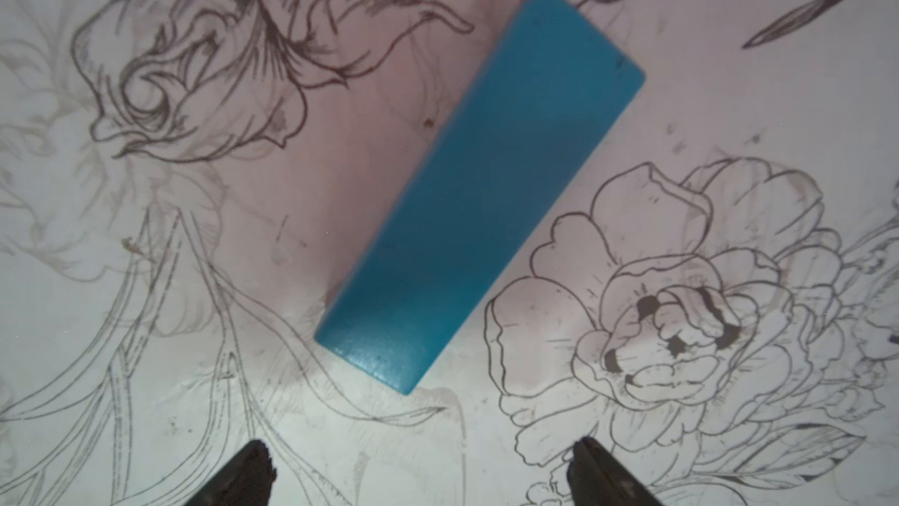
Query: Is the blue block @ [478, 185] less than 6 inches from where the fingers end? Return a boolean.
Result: True
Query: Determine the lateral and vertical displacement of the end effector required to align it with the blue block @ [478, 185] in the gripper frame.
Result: 0.5 inches right, 2.5 inches up
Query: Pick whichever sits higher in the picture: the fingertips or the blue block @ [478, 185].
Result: The blue block @ [478, 185]
